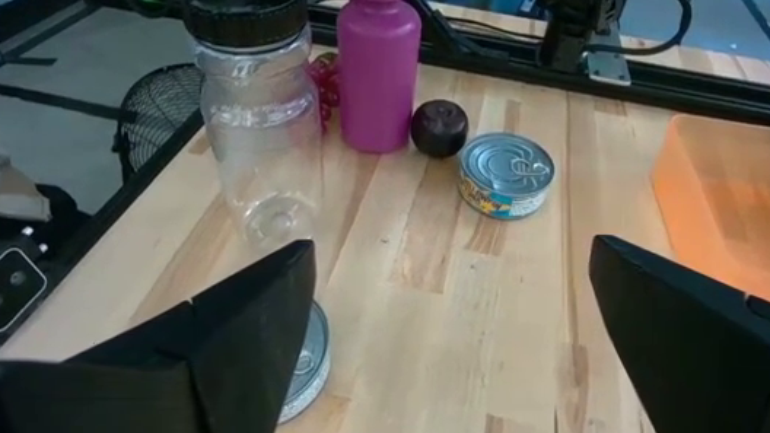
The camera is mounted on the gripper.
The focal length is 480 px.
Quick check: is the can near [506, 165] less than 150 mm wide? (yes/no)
Yes.
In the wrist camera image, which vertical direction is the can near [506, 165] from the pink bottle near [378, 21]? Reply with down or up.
Down.
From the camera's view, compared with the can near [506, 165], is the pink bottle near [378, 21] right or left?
Left.
